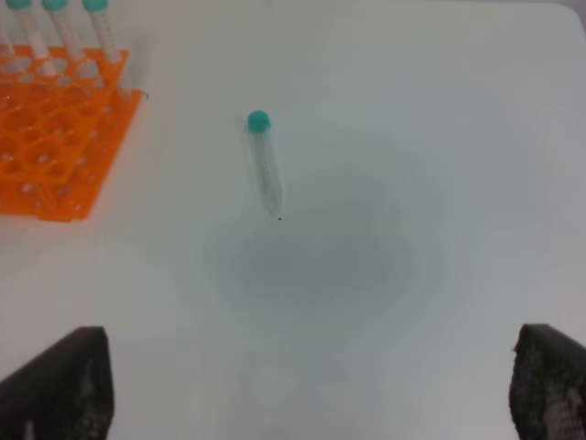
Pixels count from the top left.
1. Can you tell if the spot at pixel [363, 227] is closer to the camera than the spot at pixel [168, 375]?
No.
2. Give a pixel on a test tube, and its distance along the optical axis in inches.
[264, 165], 20.0 inches
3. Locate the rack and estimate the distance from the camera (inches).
[55, 139], 18.2 inches
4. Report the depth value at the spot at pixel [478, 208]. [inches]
18.4
